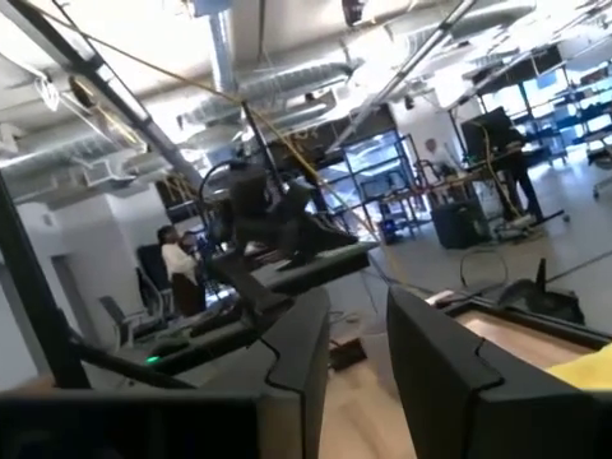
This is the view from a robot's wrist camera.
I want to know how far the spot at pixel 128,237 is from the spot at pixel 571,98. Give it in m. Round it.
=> roughly 5.79 m
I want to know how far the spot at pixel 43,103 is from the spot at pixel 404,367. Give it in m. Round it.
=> roughly 5.01 m
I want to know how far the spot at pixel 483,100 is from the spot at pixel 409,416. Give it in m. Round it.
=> roughly 5.88 m
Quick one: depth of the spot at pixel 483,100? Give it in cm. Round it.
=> roughly 524 cm
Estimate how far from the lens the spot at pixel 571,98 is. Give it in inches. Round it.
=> roughly 190 in
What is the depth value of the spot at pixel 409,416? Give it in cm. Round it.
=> roughly 9 cm
